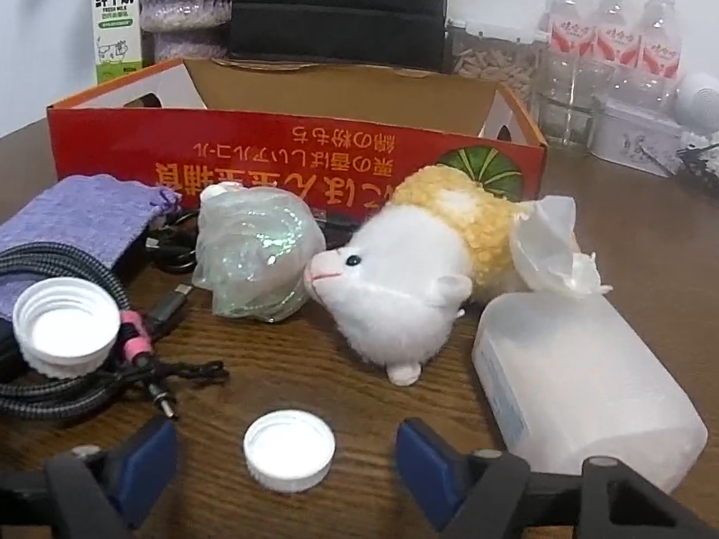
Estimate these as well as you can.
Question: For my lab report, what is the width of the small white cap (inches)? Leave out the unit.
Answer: 1.2

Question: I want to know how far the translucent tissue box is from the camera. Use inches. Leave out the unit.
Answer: 6.2

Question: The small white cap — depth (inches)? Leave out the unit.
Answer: 6.8

